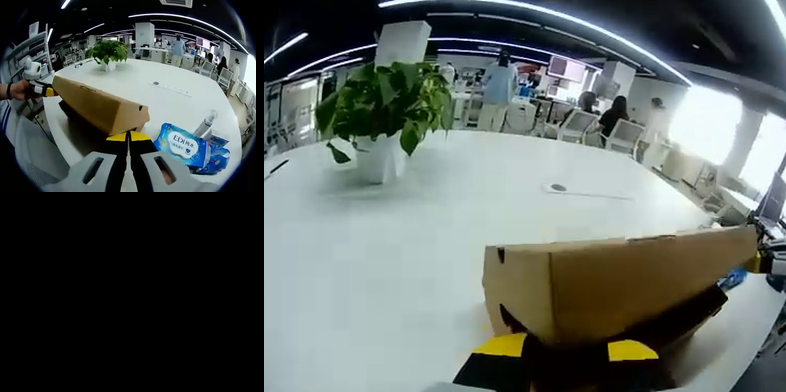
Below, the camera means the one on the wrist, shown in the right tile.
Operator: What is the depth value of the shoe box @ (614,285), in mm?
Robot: 82
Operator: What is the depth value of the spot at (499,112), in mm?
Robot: 2609
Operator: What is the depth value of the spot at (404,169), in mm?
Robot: 560
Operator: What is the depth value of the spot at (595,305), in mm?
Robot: 79
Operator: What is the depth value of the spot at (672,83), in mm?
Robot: 3999
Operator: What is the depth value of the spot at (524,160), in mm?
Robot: 757
